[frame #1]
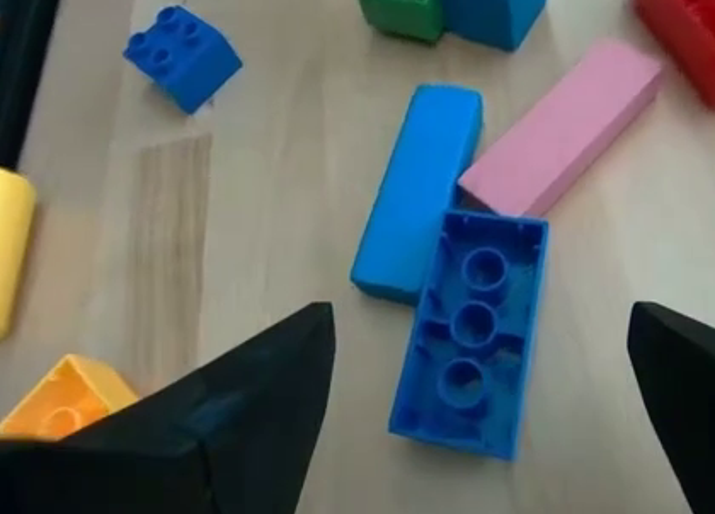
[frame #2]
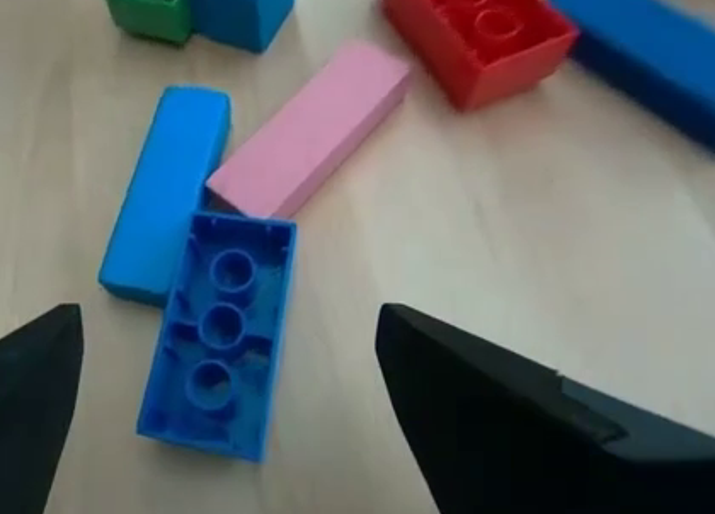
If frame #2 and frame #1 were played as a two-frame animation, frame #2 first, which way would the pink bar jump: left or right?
right

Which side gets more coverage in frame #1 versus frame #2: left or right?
left

